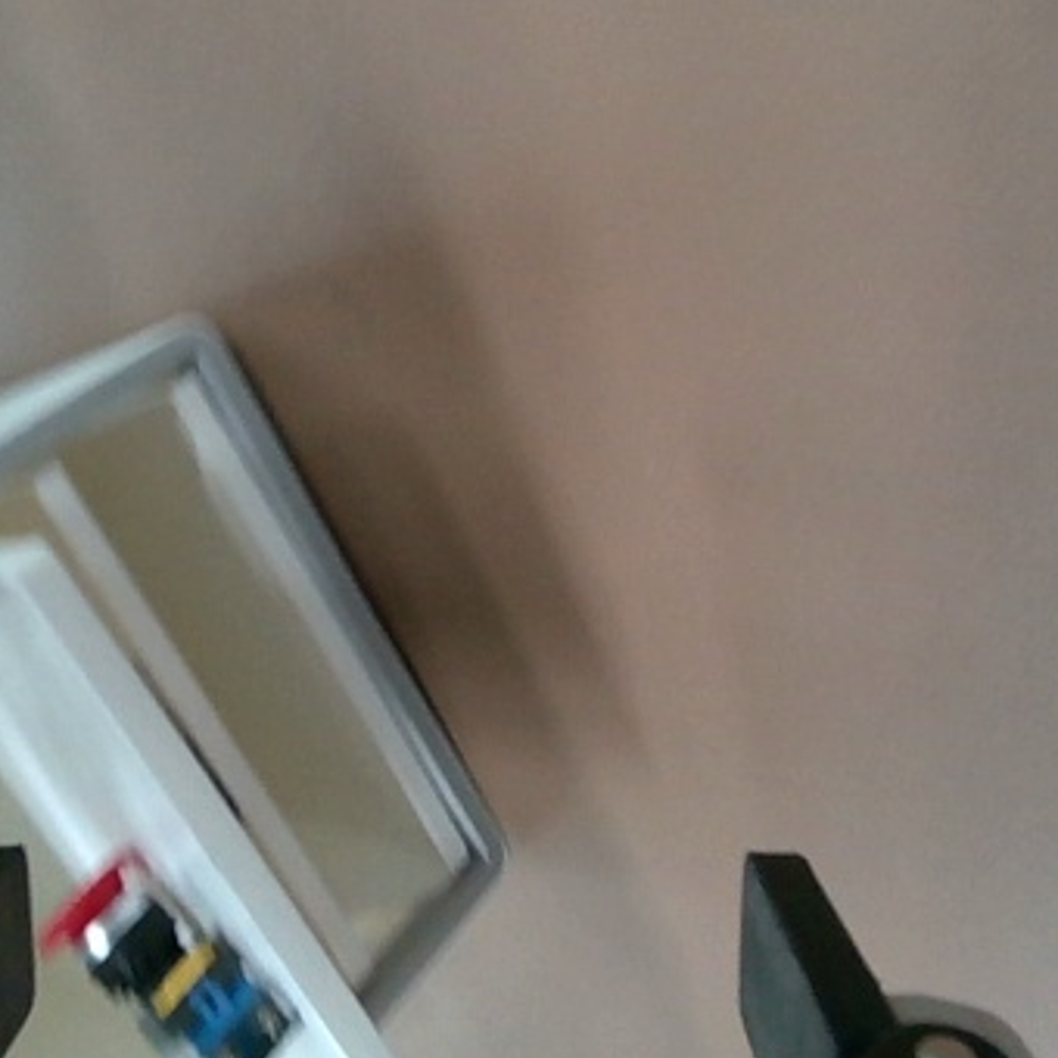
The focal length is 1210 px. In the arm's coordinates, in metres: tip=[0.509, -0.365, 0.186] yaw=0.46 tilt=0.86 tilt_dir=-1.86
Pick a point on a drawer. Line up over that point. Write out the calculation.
Drawer: pixel (356, 639)
Spot straight below the gripper: (919, 317)
Gap right in the picture ≈ -0.188 m
Gap up in the picture ≈ -0.219 m
Picture right, in the arm's axes = (cos(yaw), sin(yaw)) = (cos(0.46), sin(0.46)) = (0.896, 0.444)
Picture up, in the arm's axes = (-sin(yaw), cos(yaw)) = (-0.444, 0.896)
Move = gap right × picture right + gap up × picture up = -0.188 × (0.896, 0.444) + (-0.219) × (-0.444, 0.896) = (-0.071, -0.280) m
Goal = tip + move = (0.509, -0.365) + (-0.071, -0.280) = (0.438, -0.645) m
Length of the move = √((-0.071)² + (-0.280)²) = 0.289 m
Lined up already (within 0.02 m)? 0.289 ≥ 0.02, so no
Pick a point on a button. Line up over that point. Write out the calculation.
Button: pixel (163, 984)
Spot straight below the gripper: (919, 317)
Gap right in the picture ≈ -0.125 m
Gap up in the picture ≈ -0.198 m
Picture right, in the arm's axes = (cos(yaw), sin(yaw)) = (cos(0.46), sin(0.46)) = (0.896, 0.444)
Picture up, in the arm's axes = (-sin(yaw), cos(yaw)) = (-0.444, 0.896)
Move = gap right × picture right + gap up × picture up = -0.125 × (0.896, 0.444) + (-0.198) × (-0.444, 0.896) = (-0.024, -0.233) m
Goal = tip + move = (0.509, -0.365) + (-0.024, -0.233) = (0.485, -0.598) m
Length of the move = √((-0.024)² + (-0.233)²) = 0.234 m
Lined up already (within 0.02 m)? 0.234 ≥ 0.02, so no
